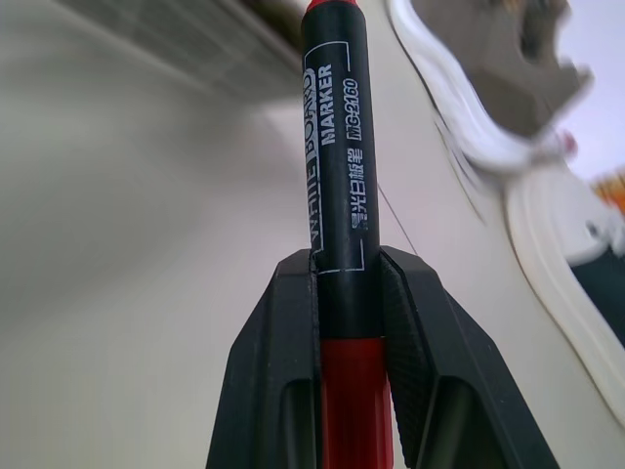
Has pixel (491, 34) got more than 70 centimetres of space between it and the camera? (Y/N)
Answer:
N
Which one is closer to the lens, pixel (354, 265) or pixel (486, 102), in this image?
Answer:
pixel (354, 265)
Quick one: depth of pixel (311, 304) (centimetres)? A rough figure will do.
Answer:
7
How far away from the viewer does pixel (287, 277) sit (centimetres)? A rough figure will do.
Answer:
8
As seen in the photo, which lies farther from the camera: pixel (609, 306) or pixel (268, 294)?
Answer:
pixel (609, 306)
